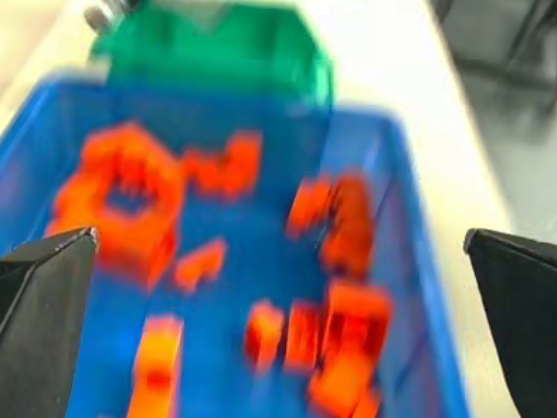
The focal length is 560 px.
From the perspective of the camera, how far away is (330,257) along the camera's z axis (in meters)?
0.324

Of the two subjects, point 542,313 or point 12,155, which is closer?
point 542,313

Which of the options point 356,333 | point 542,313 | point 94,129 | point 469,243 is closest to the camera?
point 542,313

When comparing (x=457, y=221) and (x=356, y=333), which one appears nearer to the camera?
(x=356, y=333)

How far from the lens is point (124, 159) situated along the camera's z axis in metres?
0.338

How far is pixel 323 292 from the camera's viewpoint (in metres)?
0.314

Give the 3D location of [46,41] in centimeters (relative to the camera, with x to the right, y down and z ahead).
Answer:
(-21.2, -15.3, 49.9)

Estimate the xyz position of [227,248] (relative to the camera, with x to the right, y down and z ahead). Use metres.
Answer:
(-0.031, 0.023, 0.329)

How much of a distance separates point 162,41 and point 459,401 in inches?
13.94

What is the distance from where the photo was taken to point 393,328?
0.276 m

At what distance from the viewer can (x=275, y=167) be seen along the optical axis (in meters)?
0.380

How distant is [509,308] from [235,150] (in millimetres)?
281

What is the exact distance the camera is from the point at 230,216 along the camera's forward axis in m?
0.351

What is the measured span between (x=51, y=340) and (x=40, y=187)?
0.274 meters

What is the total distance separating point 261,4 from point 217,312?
26.2cm

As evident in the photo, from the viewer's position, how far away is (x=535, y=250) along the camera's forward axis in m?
0.085

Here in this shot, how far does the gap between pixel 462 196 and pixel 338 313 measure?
0.169m

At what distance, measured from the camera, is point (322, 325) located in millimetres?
279

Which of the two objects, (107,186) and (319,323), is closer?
(319,323)

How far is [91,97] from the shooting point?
352 millimetres

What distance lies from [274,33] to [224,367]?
0.941 ft

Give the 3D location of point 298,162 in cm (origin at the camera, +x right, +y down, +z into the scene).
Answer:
(1.2, -3.1, 37.9)

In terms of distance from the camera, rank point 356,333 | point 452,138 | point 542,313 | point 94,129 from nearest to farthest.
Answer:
point 542,313 < point 356,333 < point 94,129 < point 452,138
